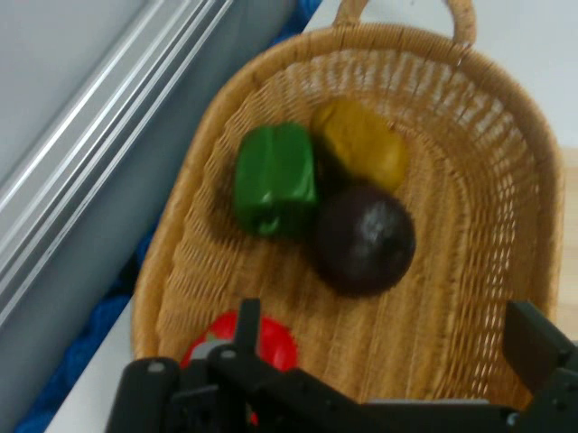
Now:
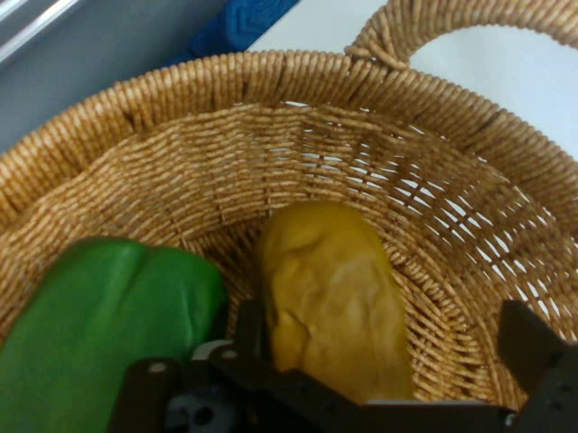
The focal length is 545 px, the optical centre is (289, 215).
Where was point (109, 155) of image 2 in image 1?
[247, 99]
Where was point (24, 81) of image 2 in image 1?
[151, 141]
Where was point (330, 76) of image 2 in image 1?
[329, 37]
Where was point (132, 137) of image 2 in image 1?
[254, 88]
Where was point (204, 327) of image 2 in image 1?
[309, 143]
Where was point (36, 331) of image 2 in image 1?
[245, 159]
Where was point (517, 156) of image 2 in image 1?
[420, 44]
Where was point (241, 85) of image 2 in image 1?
[293, 52]
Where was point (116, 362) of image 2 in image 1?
[280, 160]
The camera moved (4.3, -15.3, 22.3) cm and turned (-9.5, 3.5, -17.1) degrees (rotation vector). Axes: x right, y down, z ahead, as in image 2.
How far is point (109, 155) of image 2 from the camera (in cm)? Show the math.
Same point in image 1: (247, 99)
Lens distortion: small
Corrected for the turn = (247, 99) rotated by (9.5, -3.5, 17.1) degrees = (263, -12)
Parallax in y = -12 - 155 = -167 px
Pixels from centre = -12 - 215 = -227 px
Depth = (focal length × move down - pixels from centre × move ahead) / parallax = (545 × (-15.3) - (-227) × 22.3) / (-167) = (-8338.5 - (-5062.1)) / (-167) = -3276.4 / (-167) = 19.6 cm
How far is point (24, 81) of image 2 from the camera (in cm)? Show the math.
Same point in image 1: (151, 141)
Lens distortion: small
Corrected for the turn = (151, 141) rotated by (9.5, -3.5, 17.1) degrees = (152, 0)
Parallax in x = 152 - 24 = 128 px
Pixels from centre = 152 - 289 = -137 px
Depth = (focal length × move right - pixels from centre × move ahead) / parallax = (545 × 4.3 - (-137) × 22.3) / 128 = (2343.5 - (-3055.1)) / 128 = 5398.6 / 128 = 42.2 cm
